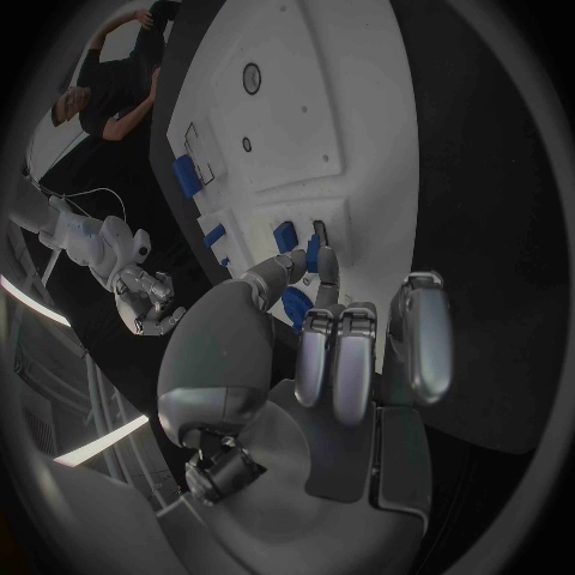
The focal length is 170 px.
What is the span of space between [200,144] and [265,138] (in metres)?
0.102

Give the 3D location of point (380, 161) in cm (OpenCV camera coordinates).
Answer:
(5.5, -6.1, 7.6)

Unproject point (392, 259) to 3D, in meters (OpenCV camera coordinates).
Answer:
(0.078, -0.017, 0.107)

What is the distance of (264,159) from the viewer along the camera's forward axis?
12.1cm

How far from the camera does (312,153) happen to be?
9.4cm

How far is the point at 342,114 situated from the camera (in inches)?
2.88

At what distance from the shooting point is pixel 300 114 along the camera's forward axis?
81mm

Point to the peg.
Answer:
(314, 254)

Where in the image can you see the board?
[349,109]

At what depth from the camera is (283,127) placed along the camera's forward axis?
9.3cm

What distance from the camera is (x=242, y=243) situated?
0.796ft

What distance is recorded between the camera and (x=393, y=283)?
116mm

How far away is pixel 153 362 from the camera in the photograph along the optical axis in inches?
38.09

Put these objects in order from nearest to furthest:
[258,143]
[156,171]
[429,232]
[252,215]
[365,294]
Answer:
[429,232]
[258,143]
[365,294]
[252,215]
[156,171]

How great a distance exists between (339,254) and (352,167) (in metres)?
0.057

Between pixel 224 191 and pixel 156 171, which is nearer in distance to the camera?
pixel 224 191

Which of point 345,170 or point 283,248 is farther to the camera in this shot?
point 283,248

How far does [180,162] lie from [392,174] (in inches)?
11.02

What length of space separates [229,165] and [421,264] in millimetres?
210
